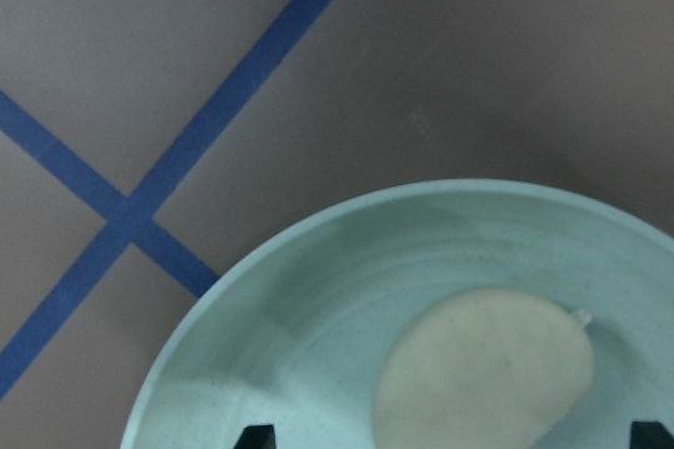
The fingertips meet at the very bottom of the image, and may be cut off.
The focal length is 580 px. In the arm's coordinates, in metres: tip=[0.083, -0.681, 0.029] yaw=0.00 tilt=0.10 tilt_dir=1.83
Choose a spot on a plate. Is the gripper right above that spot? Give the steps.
Plate: at (284, 345)
Going straight down, the gripper lands at: (448, 437)
Offset right in the image ~ -0.049 m
Offset up in the image ~ 0.022 m
Image right, in the arm's axes = (cos(yaw), sin(yaw)) = (cos(0.00), sin(0.00)) = (1.000, 0.000)
Image up, in the arm's axes = (-sin(yaw), cos(yaw)) = (0.000, 1.000)
Move = offset right * image right + offset up * image up = -0.049 * (1.000, 0.000) + 0.022 * (0.000, 1.000) = (-0.049, 0.022) m
Goal = tip + move = (0.083, -0.681) + (-0.049, 0.022) = (0.034, -0.659) m
Distance to move = sqrt((-0.049)**2 + 0.022**2) = 0.054 m
Lined up (within 0.02 m)? 0.054 >= 0.02, so no
